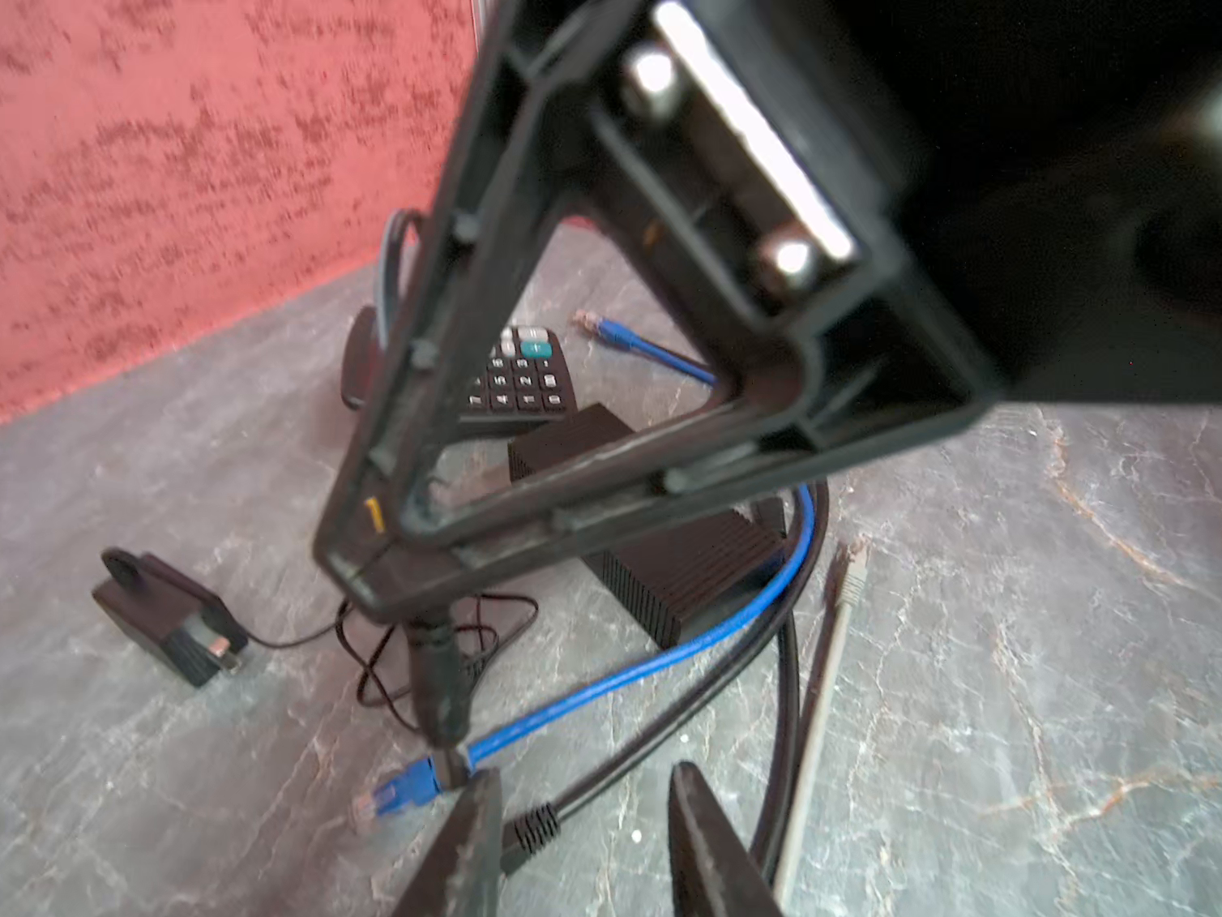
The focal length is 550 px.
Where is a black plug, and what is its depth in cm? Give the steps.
Position in the image: (165, 610)
Endpoints: (103, 564), (239, 666)
Span in the image = sqrt((239 - 103)^2 + (666 - 564)^2) = 170 px
Actual span: about 6.8 cm
Depth = focal length * actual span / span in the image = 550 * 6.8 / 170 = 22.0 cm
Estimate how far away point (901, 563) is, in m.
0.277
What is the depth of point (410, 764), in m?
0.199
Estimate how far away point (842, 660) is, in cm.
24.0
